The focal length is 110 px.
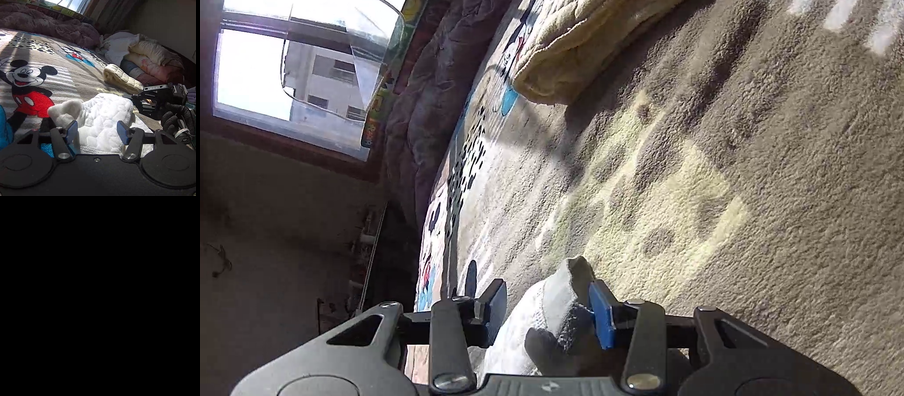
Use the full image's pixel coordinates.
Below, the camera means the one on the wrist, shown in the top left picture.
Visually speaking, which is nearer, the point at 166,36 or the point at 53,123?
the point at 53,123

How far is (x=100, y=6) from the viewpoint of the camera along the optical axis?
125.1 centimetres

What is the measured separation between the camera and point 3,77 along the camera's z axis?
18.9 centimetres

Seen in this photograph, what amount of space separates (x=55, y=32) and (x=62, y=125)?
117.8 cm

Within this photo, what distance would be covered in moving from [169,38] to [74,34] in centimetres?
124.3

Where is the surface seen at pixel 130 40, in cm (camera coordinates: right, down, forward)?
(30.2, -53.5, 91.6)

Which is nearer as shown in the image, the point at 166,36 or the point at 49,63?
the point at 49,63

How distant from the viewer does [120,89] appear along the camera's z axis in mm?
489

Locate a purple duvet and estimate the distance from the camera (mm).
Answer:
(44, 22), 901 mm

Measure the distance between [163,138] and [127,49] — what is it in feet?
3.219

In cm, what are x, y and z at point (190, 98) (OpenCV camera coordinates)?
(49.6, 0.5, 45.4)

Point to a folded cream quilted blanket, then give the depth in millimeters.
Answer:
(121, 78), 497 millimeters

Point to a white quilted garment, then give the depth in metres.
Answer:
(104, 111), 0.209 metres

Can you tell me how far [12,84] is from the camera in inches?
7.47

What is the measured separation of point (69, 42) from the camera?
1.065 meters

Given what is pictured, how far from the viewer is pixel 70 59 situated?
54.0cm

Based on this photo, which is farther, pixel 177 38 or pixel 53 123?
pixel 177 38

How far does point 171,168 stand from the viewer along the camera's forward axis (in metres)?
0.044

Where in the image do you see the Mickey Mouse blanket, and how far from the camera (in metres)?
[26, 84], 0.214 metres

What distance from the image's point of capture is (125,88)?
0.497 m

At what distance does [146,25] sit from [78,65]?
1.581 m
